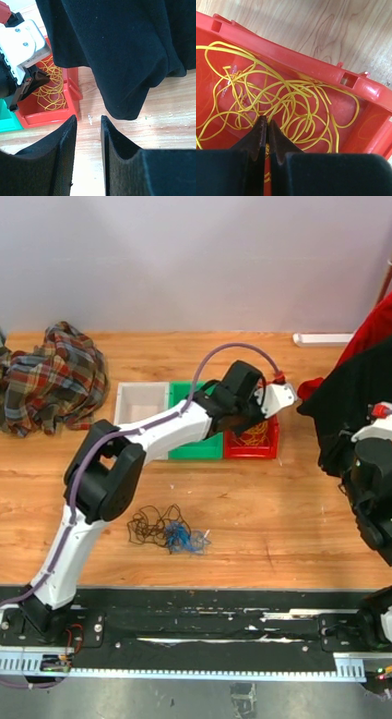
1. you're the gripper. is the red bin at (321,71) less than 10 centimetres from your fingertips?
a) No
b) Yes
b)
